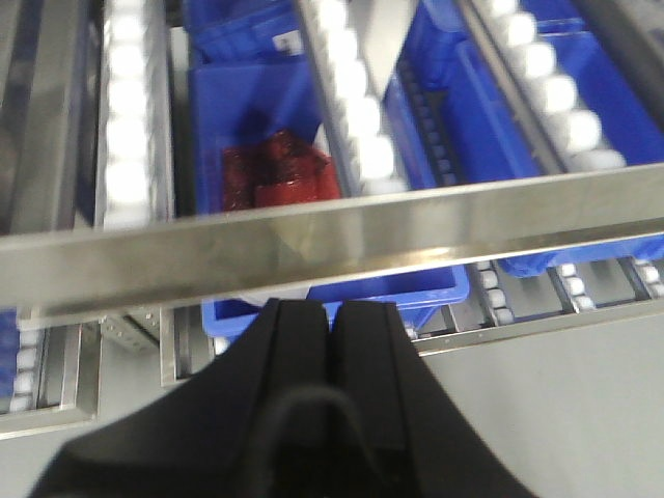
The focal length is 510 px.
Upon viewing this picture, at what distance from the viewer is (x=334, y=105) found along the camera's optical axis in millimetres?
327

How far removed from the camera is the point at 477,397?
1.189 meters

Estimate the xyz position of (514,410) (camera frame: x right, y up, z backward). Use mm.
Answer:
(447, -420, -1187)

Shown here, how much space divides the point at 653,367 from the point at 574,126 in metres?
1.176

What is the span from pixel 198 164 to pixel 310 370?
2.323 feet

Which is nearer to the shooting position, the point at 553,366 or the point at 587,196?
the point at 587,196

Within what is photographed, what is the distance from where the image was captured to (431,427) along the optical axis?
0.255 ft

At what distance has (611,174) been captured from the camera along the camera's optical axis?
282 mm

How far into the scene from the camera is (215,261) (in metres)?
0.283

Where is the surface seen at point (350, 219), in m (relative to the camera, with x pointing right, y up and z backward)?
(0.016, 0.005, -0.278)

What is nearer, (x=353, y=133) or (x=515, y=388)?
(x=353, y=133)

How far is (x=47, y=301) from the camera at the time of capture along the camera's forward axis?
27.9cm

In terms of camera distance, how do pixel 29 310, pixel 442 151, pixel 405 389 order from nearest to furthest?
1. pixel 405 389
2. pixel 29 310
3. pixel 442 151

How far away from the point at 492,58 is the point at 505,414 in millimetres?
1017

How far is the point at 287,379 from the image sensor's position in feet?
0.299

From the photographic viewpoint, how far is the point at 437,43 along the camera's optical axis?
3.352ft

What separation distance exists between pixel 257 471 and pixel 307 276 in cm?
25.4

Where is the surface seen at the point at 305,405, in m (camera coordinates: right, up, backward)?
(-0.002, -0.030, -0.085)

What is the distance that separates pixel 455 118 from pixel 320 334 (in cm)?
96.5

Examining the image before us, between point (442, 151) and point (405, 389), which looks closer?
point (405, 389)

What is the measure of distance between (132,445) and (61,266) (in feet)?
0.726

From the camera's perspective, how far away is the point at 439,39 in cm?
101.9

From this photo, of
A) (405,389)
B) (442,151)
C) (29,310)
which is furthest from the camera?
(442,151)
